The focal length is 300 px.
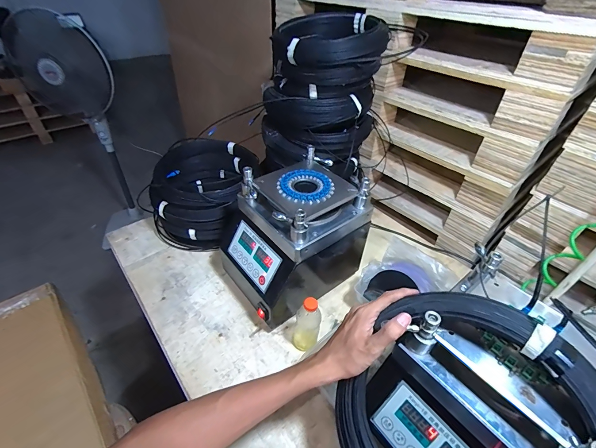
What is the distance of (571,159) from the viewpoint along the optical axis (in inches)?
26.28

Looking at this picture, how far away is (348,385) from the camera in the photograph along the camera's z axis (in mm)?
432

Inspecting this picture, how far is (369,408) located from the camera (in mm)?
454

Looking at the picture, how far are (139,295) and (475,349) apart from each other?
71.1 centimetres

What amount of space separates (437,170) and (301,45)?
24.58 inches

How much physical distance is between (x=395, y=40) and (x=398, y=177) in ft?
1.440

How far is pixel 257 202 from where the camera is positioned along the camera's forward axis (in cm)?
66.1

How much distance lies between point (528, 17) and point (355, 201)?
541 mm

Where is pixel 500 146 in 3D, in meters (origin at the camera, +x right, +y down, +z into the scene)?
(0.519, -0.197, 0.771)

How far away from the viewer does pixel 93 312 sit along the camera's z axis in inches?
61.80

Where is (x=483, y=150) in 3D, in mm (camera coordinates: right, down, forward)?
(497, -198, 809)

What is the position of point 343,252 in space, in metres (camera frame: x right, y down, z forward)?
(0.118, 0.075, 0.776)

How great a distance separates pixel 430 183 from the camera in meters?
1.028

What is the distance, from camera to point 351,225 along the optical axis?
643 millimetres

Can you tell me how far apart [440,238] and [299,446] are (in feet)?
2.538

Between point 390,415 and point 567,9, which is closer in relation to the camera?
point 390,415

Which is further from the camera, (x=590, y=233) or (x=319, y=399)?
(x=590, y=233)

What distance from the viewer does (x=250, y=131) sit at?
1.362 metres

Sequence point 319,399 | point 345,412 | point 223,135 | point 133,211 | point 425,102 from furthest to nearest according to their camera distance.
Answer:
point 133,211 → point 223,135 → point 425,102 → point 319,399 → point 345,412

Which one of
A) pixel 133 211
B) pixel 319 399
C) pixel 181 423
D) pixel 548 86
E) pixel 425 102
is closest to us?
pixel 181 423

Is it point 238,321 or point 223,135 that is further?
point 223,135

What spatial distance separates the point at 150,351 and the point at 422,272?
131.5 centimetres

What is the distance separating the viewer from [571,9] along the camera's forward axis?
0.590 meters
